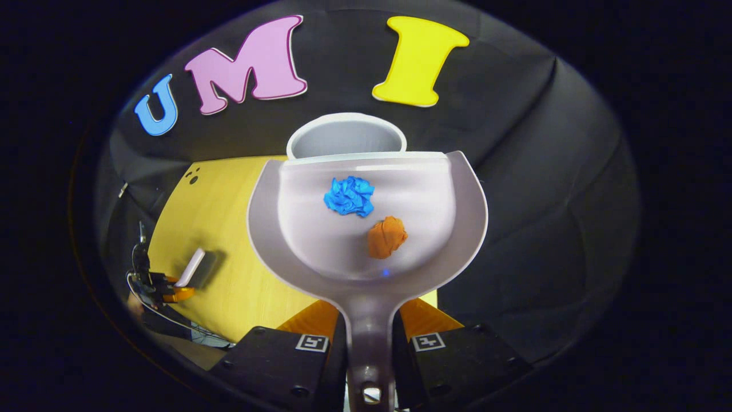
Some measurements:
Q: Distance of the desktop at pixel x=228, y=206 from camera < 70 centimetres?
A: Yes
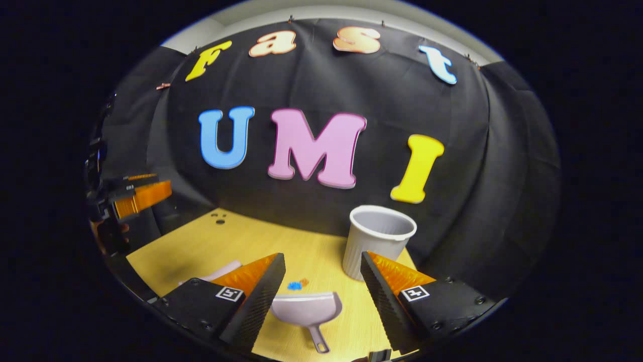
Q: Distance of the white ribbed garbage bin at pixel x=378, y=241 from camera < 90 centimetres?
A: Yes
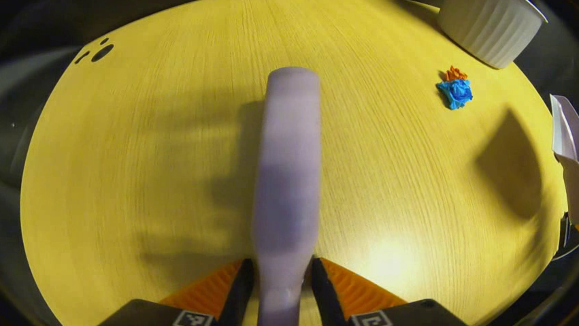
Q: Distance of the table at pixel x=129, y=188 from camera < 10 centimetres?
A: No
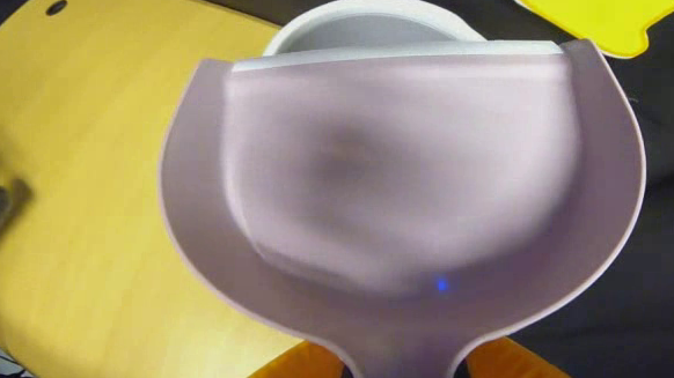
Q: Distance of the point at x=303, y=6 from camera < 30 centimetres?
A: No
